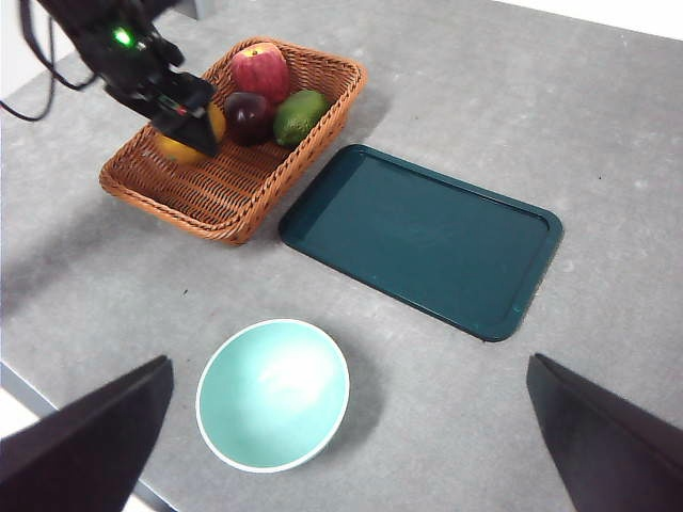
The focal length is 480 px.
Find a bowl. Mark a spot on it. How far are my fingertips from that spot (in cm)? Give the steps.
Where the fingertips would meet: at (353, 370), depth ≈ 12.3 cm
Bowl: at (273, 395), depth ≈ 43.1 cm
Ahead = object depth - fingertip depth = 43.1 - 12.3 = 30.8 cm
Right of the fingertips ≈ -6.9 cm
Down from the fingertips ≈ 9.6 cm
Distance = √(ahead² + right² + down²) = √(30.8² + (-6.9)² + 9.6²) = 33.0 cm
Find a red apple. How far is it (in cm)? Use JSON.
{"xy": [260, 70], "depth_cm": 57.2}
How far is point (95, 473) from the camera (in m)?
0.092
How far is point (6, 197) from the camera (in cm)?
60.2
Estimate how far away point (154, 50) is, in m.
0.414
